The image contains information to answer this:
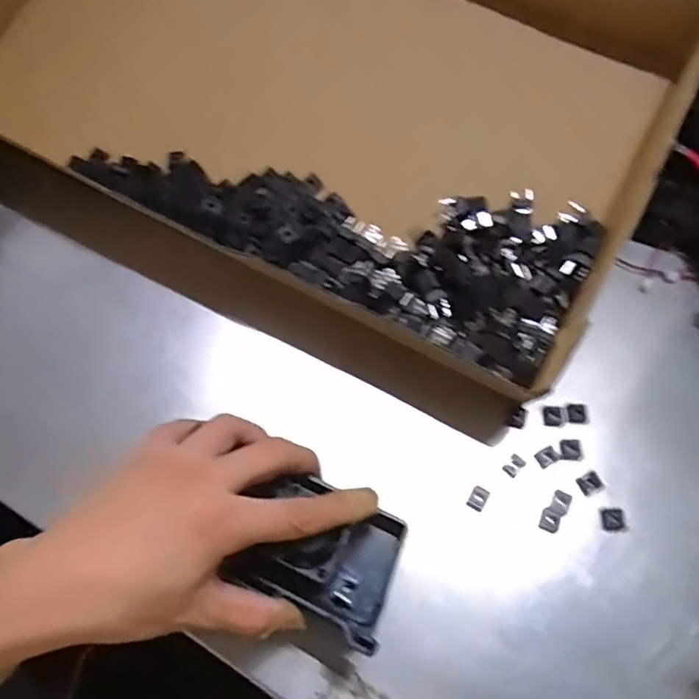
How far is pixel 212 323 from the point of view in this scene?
0.414 metres

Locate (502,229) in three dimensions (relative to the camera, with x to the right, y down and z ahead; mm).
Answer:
(104, -82, 394)

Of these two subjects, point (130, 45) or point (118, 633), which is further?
point (130, 45)

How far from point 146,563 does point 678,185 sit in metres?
0.459

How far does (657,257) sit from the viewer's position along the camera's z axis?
460mm

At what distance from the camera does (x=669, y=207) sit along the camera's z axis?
46.1 centimetres

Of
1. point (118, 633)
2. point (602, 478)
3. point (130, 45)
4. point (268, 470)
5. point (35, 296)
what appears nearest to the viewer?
point (118, 633)

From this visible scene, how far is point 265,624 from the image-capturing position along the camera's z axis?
286mm

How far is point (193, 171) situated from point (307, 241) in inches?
4.34

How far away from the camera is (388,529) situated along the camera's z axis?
1.038ft

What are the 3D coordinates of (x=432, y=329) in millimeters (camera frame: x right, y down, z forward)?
(55, -13, 380)

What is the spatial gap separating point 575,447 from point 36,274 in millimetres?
401

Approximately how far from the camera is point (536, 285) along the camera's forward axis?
1.301ft

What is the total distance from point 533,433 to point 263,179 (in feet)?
0.877

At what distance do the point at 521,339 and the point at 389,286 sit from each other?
9.4cm

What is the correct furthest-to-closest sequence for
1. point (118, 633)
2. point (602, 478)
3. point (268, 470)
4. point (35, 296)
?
point (35, 296)
point (602, 478)
point (268, 470)
point (118, 633)

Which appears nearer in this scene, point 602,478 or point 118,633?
point 118,633

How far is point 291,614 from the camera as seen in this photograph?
0.970 ft

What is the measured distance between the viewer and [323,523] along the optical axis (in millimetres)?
294

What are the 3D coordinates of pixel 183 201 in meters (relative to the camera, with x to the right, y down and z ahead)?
(-0.125, -0.111, 0.434)

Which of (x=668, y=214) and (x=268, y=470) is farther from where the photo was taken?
(x=668, y=214)

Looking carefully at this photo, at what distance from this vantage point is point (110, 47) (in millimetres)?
585

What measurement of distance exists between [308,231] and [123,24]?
0.347m
